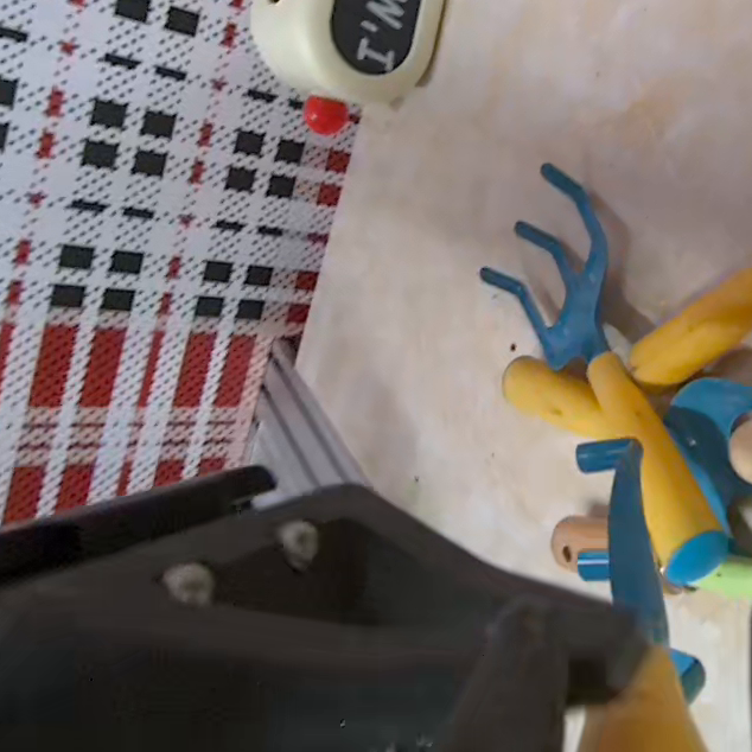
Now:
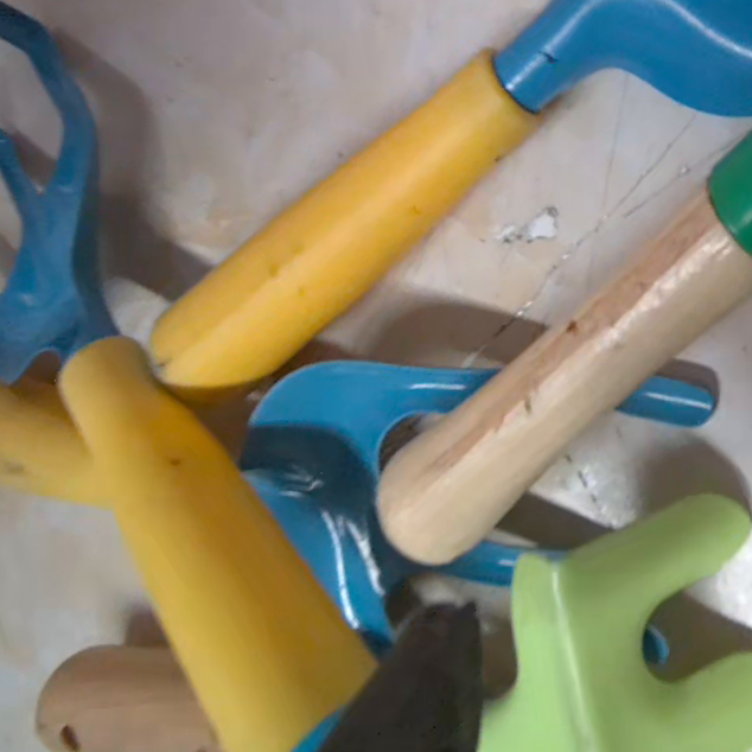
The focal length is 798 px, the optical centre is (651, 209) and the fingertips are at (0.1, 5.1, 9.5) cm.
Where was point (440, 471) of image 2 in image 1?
out of view
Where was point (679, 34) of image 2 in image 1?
out of view
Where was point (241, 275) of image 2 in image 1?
[672, 331]
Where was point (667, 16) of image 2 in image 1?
out of view
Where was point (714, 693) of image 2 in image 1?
out of view
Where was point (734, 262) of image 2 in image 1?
out of view
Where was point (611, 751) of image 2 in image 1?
out of view
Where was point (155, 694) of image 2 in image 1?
[610, 536]
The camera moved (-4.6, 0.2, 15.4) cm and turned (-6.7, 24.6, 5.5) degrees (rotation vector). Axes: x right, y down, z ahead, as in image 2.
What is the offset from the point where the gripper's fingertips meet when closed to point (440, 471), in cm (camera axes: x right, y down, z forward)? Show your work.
In image 1: out of view, so can't triangulate
Depth by eye ≈ 14.1 cm
Right of the camera ≈ -3.7 cm
Down from the camera ≈ 4.3 cm
Offset = (right, down, depth) - fingertips = (-3.7, 4.3, 14.1) - (0.1, 5.1, 9.5) = (-3.8, -0.8, 4.6) cm
Between the fingers? no
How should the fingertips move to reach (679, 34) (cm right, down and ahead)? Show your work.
In image 1: out of view, so can't triangulate
Depth by eye ≈ 13.7 cm
Right of the camera ≈ 0.5 cm
Down from the camera ≈ -2.8 cm
Offset = (right, down, depth) - fingertips = (0.5, -2.8, 13.7) - (0.1, 5.1, 9.5) = (0.4, -7.9, 4.2) cm
Between the fingers? no
